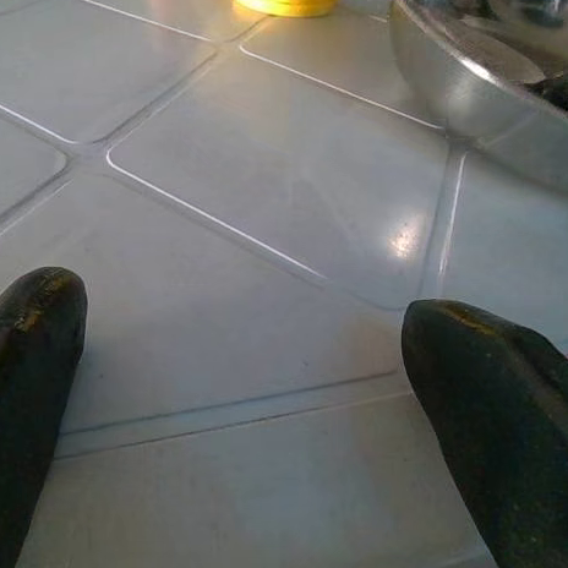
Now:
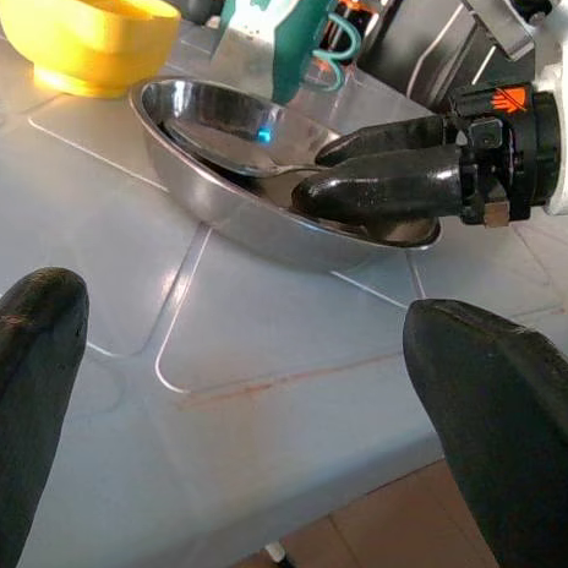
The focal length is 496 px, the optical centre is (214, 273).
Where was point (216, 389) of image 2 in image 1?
hidden
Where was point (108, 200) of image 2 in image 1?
[339, 128]
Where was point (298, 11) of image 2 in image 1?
out of view
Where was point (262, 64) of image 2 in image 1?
out of view
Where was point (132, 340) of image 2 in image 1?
[401, 291]
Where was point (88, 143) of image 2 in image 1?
[305, 67]
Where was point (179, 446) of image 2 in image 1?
hidden
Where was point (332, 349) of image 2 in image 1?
out of view
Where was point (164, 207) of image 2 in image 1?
[403, 133]
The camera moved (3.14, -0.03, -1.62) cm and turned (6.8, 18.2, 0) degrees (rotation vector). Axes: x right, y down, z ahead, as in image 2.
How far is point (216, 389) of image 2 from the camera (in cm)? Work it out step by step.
Same point in image 1: hidden, so can't triangulate
Estimated depth ≈ 14.6 cm
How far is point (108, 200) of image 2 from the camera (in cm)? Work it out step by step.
Same point in image 1: (339, 128)
Lens distortion: small
Without the rotation = (339, 128) rotated by (-6.8, -18.2, 0) degrees = (178, 194)
Shift in x = 178 − 108 = 70 px
Pixels from centre = 178 − 214 = -36 px
Depth = (focal length × move right − pixels from centre × move ahead) ÷ shift = (496 × 3.14 − (-36) × (-1.62)) ÷ 70 = (1557.44 − 58.32) ÷ 70 = 1499.12 ÷ 70 = 21.4 cm
